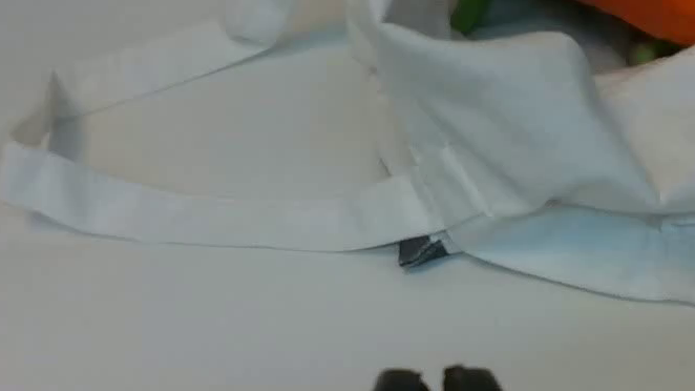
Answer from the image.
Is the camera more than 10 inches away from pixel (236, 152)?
yes
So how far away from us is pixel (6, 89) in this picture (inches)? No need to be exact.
approx. 18 inches
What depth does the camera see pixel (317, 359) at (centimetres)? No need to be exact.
approx. 30 centimetres
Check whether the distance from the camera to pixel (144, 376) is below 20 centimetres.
no
